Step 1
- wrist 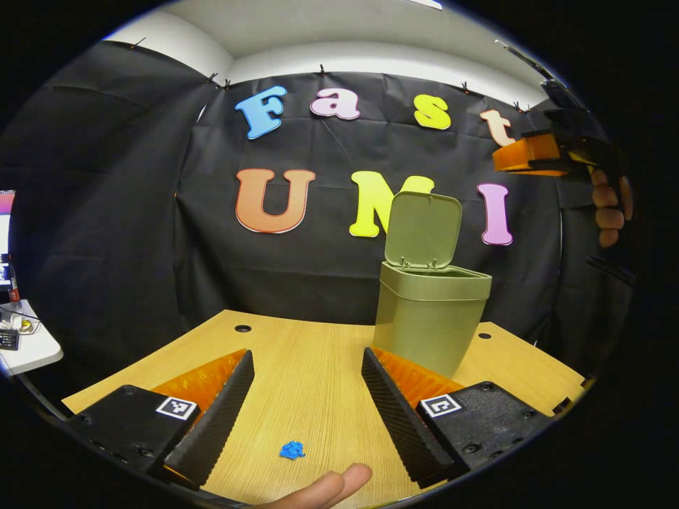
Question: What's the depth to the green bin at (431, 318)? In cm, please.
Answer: roughly 31.8 cm

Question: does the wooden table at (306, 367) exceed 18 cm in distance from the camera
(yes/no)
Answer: yes

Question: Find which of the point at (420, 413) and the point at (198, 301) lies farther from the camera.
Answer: the point at (198, 301)

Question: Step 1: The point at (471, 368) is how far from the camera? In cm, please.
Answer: roughly 41.4 cm

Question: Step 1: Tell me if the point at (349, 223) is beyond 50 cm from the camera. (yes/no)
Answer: yes

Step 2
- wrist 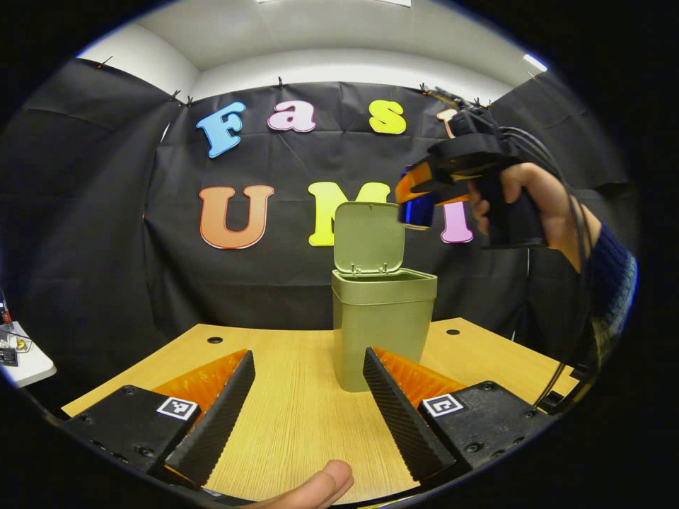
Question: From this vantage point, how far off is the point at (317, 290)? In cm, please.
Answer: roughly 80.1 cm

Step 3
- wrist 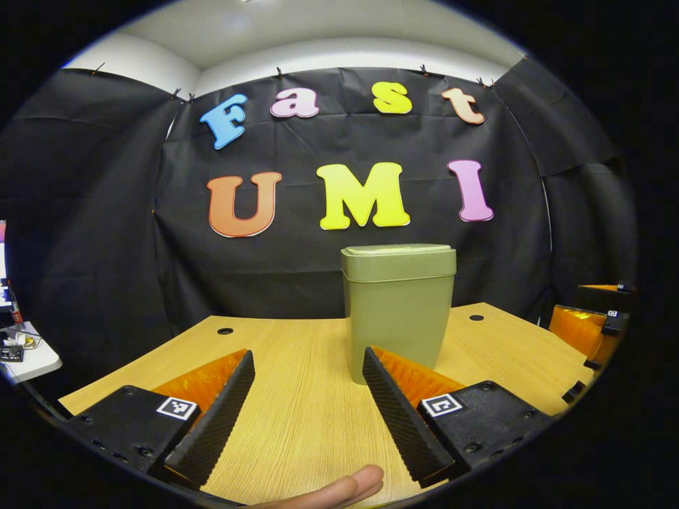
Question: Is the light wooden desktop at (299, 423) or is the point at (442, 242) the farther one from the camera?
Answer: the point at (442, 242)

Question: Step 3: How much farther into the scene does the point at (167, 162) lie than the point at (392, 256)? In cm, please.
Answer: roughly 34.6 cm

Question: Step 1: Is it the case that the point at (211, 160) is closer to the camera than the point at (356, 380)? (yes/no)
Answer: no

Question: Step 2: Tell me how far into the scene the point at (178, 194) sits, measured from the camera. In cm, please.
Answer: roughly 67.4 cm

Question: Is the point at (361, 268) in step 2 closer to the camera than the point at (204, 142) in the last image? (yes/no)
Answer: yes

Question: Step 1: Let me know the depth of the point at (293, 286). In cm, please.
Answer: roughly 74.0 cm

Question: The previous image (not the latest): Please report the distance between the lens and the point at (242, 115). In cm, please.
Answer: roughly 75.9 cm

